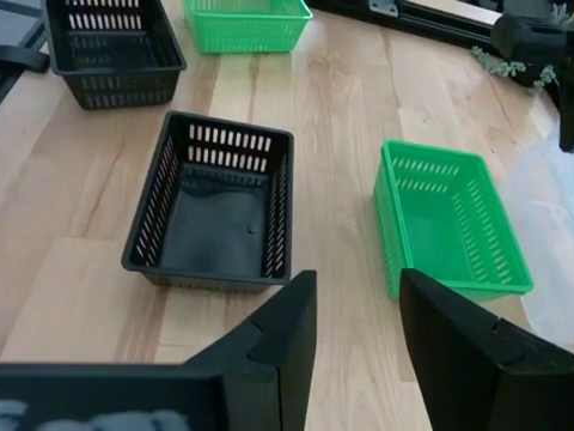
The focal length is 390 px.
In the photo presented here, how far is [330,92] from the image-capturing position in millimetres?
489

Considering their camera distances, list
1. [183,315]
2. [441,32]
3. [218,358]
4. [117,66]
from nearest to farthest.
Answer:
[218,358] < [183,315] < [117,66] < [441,32]

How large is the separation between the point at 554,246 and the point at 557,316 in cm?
6.3

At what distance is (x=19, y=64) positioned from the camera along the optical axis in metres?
0.405

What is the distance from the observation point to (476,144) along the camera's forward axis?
489 mm

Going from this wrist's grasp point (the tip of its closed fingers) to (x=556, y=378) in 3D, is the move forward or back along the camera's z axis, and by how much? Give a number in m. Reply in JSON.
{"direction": "back", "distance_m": 0.064}

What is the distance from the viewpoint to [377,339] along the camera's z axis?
312mm

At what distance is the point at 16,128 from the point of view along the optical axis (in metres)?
0.367

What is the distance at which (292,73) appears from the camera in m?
0.496

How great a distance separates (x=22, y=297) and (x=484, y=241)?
0.373 meters

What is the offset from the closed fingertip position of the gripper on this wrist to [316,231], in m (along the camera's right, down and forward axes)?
(0.008, -0.004, 0.255)

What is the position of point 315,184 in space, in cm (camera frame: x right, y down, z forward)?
(2.9, -3.1, 39.5)

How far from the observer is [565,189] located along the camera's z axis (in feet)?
1.077

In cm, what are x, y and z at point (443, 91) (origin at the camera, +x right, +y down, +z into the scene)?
(22.5, -17.8, 54.3)

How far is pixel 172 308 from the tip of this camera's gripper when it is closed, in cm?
22.3

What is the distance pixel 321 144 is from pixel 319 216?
98 mm

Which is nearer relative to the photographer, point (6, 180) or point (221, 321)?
point (221, 321)

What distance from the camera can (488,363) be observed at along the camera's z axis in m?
0.058

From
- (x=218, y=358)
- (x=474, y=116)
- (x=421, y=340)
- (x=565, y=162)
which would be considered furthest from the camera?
(x=474, y=116)

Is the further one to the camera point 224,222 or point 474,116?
point 474,116

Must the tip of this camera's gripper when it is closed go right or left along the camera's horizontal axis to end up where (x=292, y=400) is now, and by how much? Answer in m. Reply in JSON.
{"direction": "left", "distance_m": 0.019}

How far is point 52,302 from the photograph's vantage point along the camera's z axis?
0.286 m

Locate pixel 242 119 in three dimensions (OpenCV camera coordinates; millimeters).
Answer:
(-47, -104, 430)

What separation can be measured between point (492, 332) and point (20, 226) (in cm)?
34.5

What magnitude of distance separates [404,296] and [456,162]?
32.6cm

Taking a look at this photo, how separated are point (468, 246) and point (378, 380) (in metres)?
0.162

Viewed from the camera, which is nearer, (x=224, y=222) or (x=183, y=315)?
(x=183, y=315)
